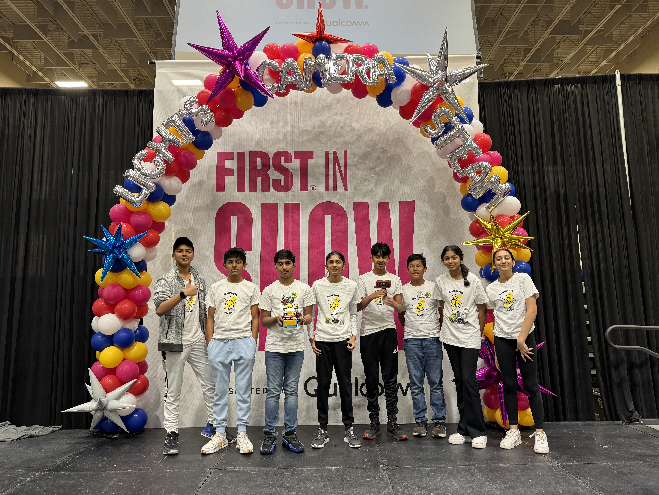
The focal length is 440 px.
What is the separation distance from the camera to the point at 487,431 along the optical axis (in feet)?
12.4

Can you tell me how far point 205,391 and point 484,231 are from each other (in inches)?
110

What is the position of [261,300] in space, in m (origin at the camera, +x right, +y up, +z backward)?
(-0.54, -0.42, -3.45)

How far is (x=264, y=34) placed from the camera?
136 inches

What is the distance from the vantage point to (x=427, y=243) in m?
4.48

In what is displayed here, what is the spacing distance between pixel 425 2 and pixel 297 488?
4811mm

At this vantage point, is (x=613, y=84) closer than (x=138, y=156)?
No

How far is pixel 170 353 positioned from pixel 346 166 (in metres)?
2.50

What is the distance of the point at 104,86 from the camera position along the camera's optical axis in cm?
894

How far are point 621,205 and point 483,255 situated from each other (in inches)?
76.2

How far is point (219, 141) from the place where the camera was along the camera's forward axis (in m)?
4.65

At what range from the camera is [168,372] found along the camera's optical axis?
340 cm

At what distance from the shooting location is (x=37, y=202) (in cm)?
467

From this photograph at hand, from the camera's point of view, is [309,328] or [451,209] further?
[451,209]

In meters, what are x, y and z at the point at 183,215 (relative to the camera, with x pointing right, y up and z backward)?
(-1.53, 0.33, -4.54)

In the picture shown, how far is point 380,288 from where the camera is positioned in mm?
3594

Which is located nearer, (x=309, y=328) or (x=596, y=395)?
(x=309, y=328)

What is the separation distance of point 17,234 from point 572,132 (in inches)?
238

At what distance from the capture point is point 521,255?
380cm

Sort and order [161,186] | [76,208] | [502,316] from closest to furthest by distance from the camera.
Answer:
[502,316] → [161,186] → [76,208]

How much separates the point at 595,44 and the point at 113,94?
296 inches

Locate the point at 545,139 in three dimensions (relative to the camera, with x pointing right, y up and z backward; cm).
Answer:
(236, 118, -475)

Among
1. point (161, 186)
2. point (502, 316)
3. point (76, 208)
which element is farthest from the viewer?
point (76, 208)
